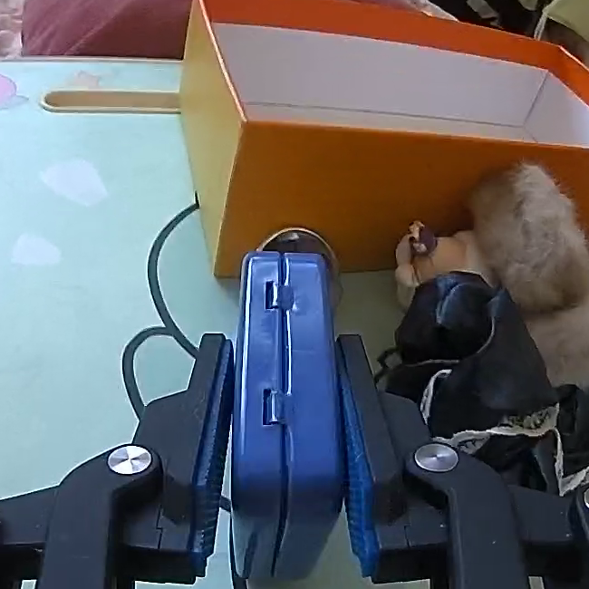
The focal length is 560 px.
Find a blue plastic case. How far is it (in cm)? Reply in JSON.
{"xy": [289, 413], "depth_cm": 9.2}
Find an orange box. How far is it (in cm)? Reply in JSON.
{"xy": [446, 106], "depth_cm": 33.0}
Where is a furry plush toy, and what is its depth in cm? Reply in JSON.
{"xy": [561, 278], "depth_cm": 16.4}
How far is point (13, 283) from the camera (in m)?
0.179
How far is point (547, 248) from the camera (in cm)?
16.7
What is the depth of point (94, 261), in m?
0.195
